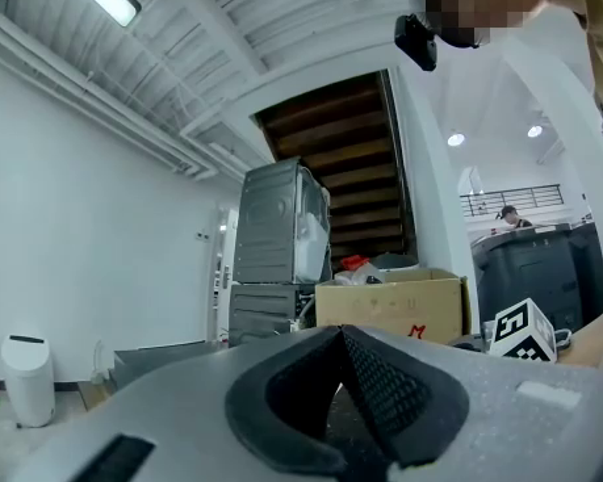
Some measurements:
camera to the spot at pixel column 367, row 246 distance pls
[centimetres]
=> 277.5cm
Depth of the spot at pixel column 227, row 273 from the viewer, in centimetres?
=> 306.9cm
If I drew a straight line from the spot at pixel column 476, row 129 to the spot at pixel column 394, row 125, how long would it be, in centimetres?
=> 133.8cm
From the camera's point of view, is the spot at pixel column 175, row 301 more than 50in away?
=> yes
